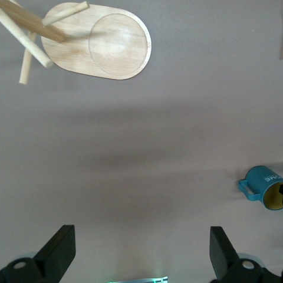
lateral correction for the cup at column 265, row 187 = right
the cup at column 265, row 187 along-axis offset from the gripper tips = 36 centimeters
